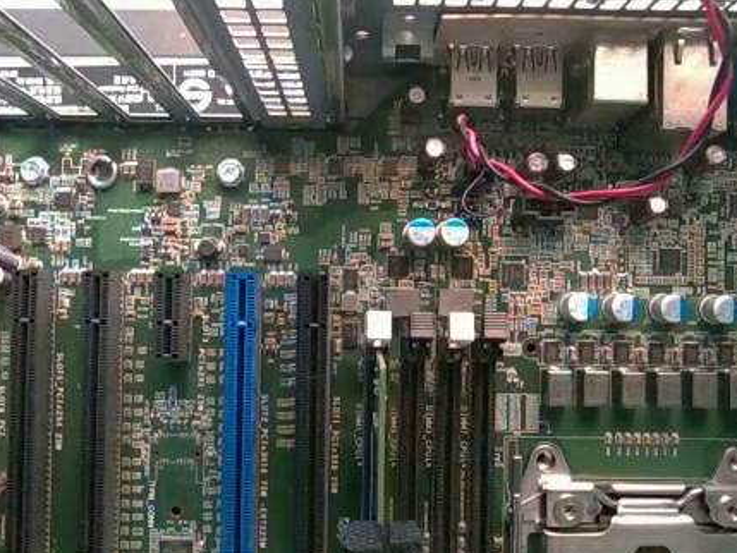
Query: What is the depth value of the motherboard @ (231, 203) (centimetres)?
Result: 19.9
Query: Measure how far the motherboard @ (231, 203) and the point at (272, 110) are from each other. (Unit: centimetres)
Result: 3.2
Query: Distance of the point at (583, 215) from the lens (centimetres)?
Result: 19.9
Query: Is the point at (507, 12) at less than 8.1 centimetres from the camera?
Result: No
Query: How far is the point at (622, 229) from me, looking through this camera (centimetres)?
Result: 20.1
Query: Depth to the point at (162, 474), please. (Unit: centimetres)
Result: 19.5
